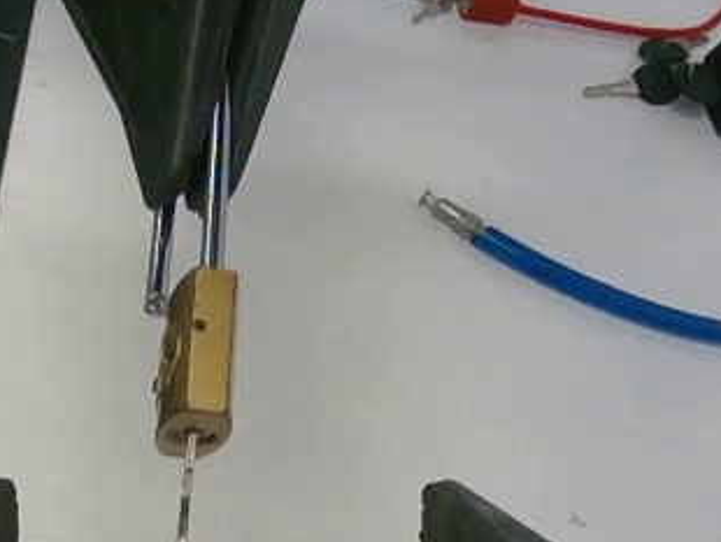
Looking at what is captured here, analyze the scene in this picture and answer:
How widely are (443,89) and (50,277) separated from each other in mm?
249

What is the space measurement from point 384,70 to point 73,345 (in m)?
0.244

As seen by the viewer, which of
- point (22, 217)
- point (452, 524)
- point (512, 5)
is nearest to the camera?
point (452, 524)

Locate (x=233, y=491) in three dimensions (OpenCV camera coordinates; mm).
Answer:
(-51, 89, 357)

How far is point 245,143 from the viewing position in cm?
18.0

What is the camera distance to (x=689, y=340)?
483mm

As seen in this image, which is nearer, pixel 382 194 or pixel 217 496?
pixel 217 496

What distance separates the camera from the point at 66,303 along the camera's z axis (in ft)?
1.245

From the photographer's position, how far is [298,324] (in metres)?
0.412

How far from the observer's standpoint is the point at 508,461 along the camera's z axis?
0.408 meters

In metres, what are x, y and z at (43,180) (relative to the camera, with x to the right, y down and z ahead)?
(-0.145, -0.042, 0.410)

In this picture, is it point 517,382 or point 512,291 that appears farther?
point 512,291

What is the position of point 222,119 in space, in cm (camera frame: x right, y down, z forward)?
(-2.7, -2.9, 17.6)

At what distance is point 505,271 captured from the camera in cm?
46.9

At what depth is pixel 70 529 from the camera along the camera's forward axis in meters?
0.327

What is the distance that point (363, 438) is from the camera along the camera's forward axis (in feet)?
1.281

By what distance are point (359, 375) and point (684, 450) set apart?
16.0 centimetres

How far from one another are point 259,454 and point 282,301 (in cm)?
7.7

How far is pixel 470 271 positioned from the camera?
0.462 m

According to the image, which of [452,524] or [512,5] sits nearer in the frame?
[452,524]

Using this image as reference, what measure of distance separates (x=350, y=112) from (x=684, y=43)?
0.244m

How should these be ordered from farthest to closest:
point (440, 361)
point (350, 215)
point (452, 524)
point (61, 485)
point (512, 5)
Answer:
1. point (512, 5)
2. point (350, 215)
3. point (440, 361)
4. point (61, 485)
5. point (452, 524)

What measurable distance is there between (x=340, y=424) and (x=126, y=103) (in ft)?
0.747
